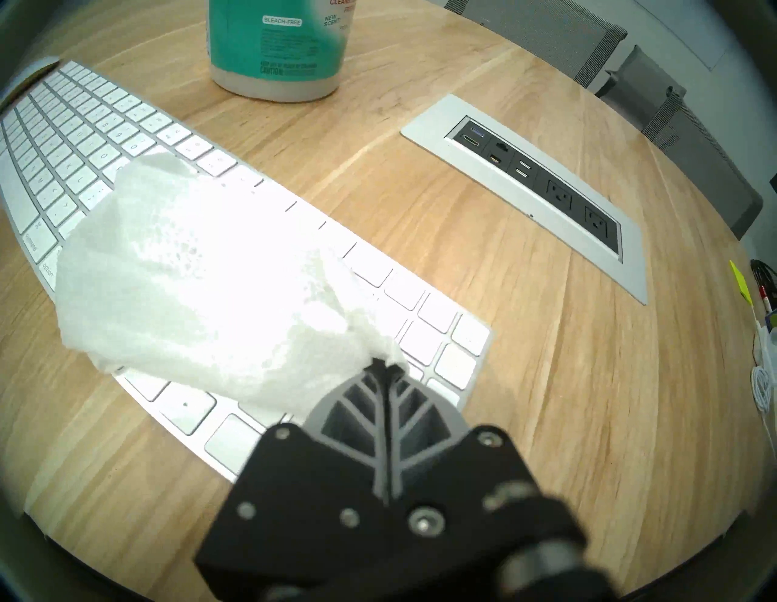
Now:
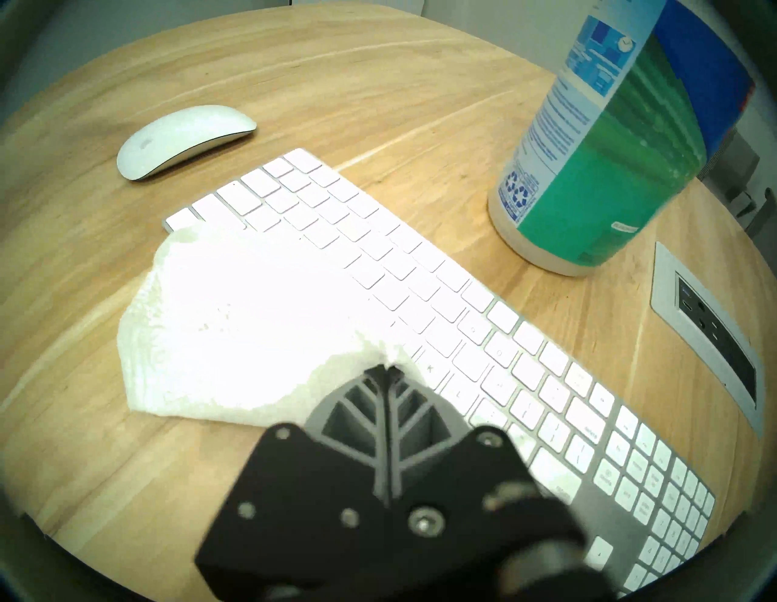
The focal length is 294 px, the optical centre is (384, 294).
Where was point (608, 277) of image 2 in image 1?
[343, 107]
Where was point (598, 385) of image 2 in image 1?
[245, 169]
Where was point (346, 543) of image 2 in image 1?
on the gripper
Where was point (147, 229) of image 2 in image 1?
out of view
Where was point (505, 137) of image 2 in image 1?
hidden
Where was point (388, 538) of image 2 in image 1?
on the gripper
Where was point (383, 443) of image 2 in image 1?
on the gripper
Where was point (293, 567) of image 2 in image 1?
on the gripper
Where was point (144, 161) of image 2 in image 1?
out of view
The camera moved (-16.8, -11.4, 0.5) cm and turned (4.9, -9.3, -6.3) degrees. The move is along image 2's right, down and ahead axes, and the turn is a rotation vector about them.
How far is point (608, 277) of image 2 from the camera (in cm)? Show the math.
In image 1: (343, 107)
Lens distortion: too large to triangulate
Depth by eye ≈ 22.8 cm
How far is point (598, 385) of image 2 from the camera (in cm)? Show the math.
In image 1: (245, 169)
Lens distortion: too large to triangulate
Depth by eye ≈ 15.9 cm
